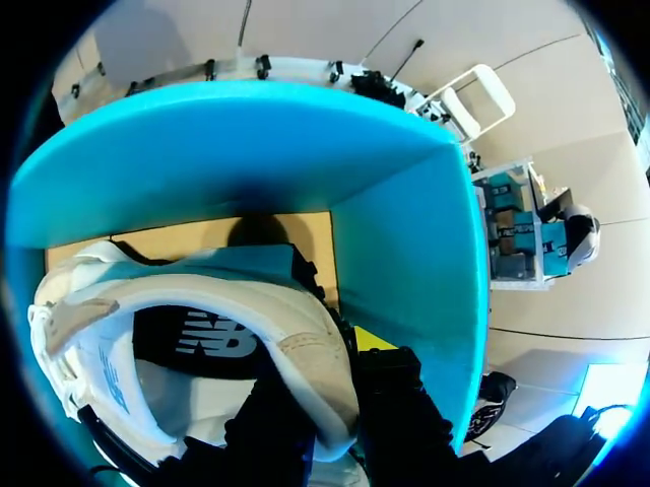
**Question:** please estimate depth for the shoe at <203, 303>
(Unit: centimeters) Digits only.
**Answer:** 6

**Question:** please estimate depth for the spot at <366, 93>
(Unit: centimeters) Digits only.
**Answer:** 115

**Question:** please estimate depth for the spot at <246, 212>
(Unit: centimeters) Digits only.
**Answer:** 15

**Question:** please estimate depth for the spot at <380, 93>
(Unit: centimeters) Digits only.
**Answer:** 114

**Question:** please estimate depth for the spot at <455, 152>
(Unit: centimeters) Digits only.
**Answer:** 7

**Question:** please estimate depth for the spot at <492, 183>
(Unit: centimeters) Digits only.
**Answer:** 113

